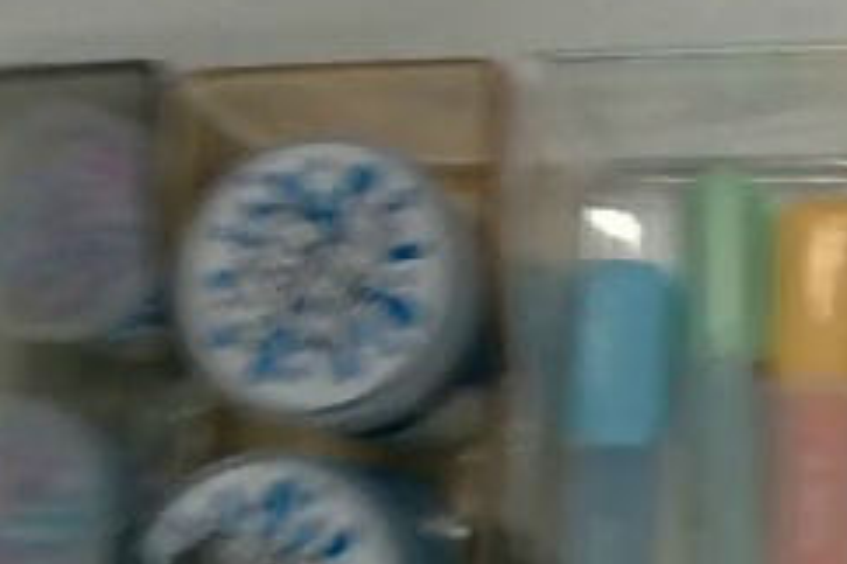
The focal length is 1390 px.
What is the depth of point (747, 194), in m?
0.336
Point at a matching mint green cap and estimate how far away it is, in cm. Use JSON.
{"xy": [726, 215], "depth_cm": 33.7}
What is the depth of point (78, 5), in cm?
41.1
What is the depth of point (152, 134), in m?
0.324
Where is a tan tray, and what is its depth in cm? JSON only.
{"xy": [432, 110], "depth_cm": 29.7}
